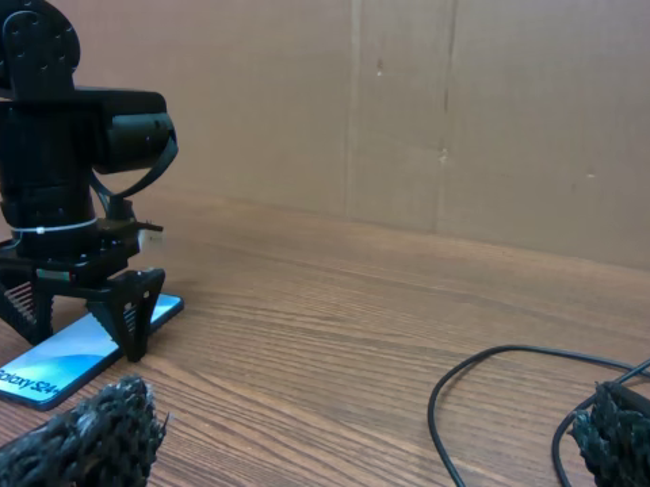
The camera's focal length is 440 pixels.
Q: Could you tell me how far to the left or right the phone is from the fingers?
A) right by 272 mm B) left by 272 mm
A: B
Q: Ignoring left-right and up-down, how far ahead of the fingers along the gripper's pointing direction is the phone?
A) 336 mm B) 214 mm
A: B
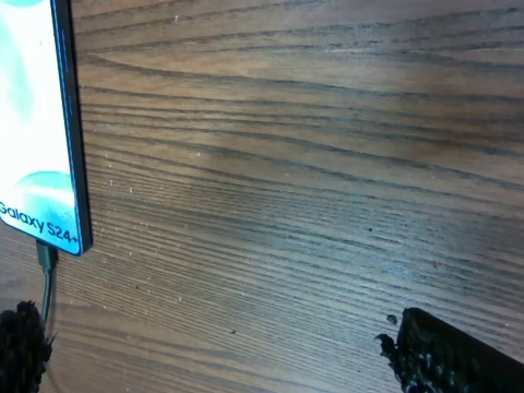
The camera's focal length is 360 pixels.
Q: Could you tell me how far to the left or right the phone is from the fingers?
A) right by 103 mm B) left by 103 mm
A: B
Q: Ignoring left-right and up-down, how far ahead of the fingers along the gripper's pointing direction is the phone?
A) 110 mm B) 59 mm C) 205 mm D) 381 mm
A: A
